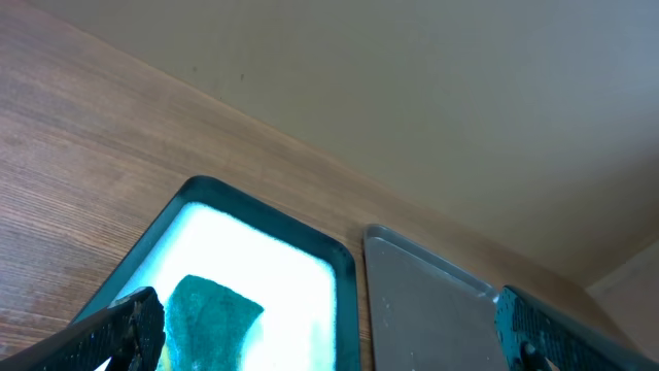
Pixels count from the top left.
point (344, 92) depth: 22.8 in
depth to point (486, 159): 26.6 in
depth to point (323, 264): 14.4 in
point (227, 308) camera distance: 9.3 in
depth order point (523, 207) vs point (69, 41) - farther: Point (523, 207)
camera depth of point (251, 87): 22.2 in
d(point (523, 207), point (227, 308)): 28.7 in
